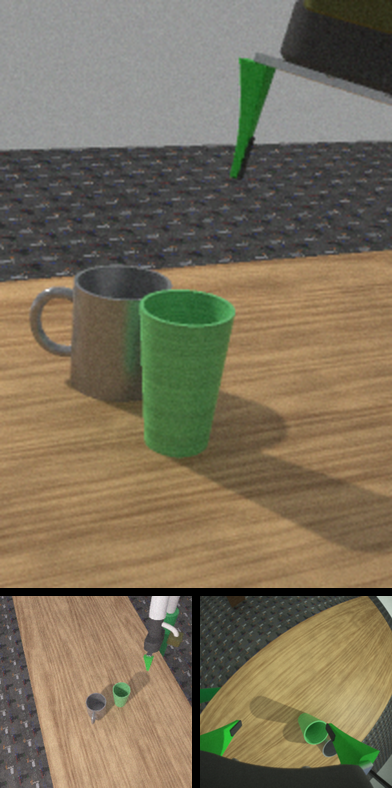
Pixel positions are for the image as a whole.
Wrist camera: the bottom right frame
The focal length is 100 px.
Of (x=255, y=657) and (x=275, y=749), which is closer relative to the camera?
(x=255, y=657)

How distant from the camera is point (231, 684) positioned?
290 millimetres

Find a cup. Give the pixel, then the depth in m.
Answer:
(313, 730), 0.305 m

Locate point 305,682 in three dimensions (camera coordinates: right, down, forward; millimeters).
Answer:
(30, -30, 342)

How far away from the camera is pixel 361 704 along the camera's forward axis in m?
0.407

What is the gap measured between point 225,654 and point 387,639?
1637mm

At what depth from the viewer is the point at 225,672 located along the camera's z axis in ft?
3.478

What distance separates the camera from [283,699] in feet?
1.085

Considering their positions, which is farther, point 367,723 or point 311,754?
point 367,723

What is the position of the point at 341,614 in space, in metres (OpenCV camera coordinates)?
(0.218, -0.361, 0.358)

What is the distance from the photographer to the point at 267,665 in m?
0.312

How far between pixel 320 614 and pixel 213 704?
53.9 cm

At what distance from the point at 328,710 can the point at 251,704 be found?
274 mm

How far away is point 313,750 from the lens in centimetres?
37.0

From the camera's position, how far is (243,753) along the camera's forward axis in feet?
1.021

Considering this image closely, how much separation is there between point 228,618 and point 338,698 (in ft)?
5.468

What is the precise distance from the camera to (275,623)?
1.143 m

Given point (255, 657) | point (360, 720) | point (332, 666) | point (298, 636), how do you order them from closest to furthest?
point (255, 657)
point (298, 636)
point (332, 666)
point (360, 720)
